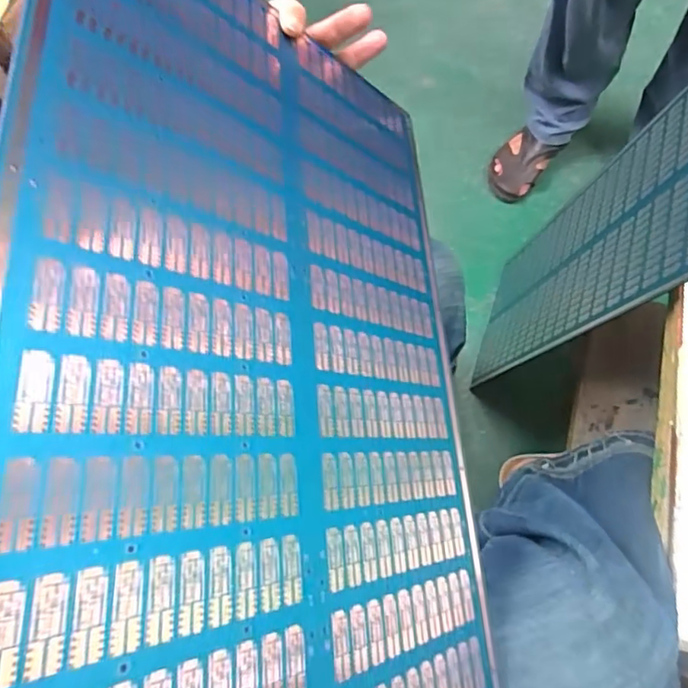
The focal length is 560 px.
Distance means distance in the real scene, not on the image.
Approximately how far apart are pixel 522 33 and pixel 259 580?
47.86 inches

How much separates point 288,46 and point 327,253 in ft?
0.429

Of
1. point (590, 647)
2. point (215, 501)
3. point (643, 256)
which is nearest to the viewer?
point (215, 501)

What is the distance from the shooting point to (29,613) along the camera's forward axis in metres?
0.174

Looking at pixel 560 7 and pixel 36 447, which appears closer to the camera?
pixel 36 447

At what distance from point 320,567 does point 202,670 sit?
5.7cm

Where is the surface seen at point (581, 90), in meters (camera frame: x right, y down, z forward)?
(0.419, -0.449, 0.883)

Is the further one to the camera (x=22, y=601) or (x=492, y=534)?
(x=492, y=534)

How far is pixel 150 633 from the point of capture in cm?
19.5

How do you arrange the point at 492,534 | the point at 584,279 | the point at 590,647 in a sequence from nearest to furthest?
the point at 590,647 → the point at 492,534 → the point at 584,279

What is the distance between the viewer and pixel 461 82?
1122 millimetres

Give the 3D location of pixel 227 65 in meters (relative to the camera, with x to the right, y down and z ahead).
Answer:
(-0.056, -0.140, 0.274)

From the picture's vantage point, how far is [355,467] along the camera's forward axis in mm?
276

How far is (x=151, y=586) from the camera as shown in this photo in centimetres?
19.9

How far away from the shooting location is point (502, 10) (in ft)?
3.665

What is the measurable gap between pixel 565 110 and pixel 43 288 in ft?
3.205

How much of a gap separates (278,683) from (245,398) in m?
0.100

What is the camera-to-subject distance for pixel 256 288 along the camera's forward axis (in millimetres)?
253

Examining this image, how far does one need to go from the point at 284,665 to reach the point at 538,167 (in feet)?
3.199

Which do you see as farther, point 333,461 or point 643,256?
point 643,256

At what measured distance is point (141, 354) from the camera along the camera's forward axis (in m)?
0.211

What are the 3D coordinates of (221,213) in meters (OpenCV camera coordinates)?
(-0.050, -0.058, 0.244)

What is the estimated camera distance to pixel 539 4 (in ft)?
3.520
